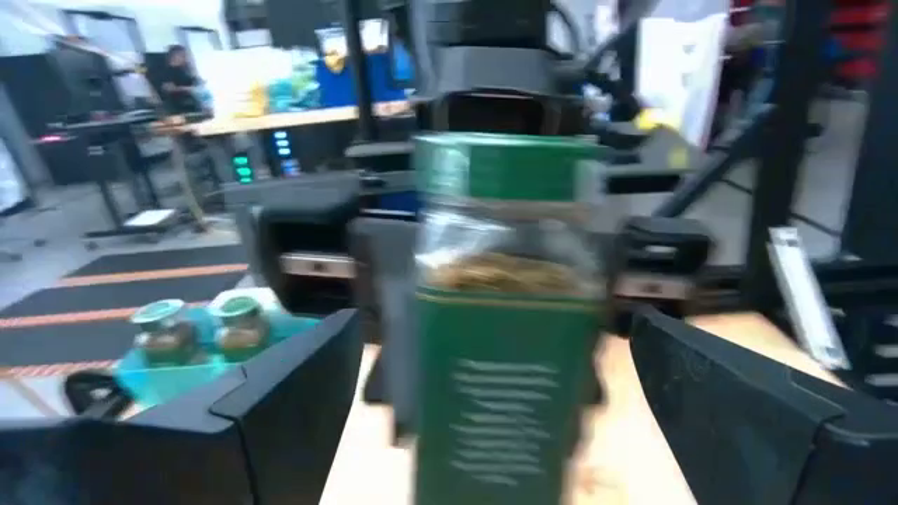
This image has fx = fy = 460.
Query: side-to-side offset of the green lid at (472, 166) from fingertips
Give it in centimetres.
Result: 0.6 cm left
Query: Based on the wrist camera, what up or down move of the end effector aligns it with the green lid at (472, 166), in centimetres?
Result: 4.0 cm up
